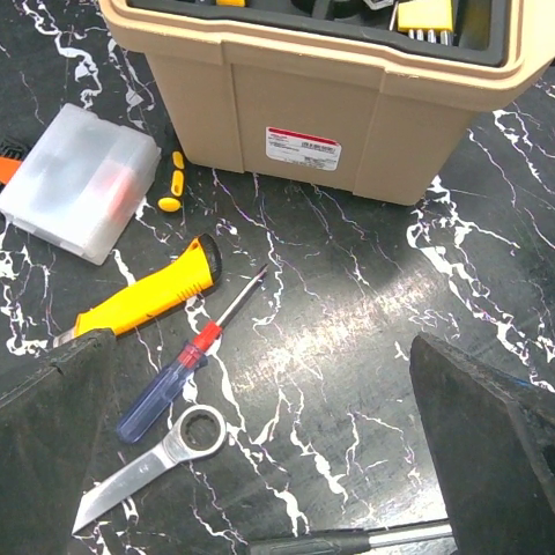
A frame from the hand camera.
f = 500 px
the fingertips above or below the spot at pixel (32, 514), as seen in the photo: above
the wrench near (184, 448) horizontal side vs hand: left
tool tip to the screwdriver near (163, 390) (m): 0.224
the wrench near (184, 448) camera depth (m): 0.345
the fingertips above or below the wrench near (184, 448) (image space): above
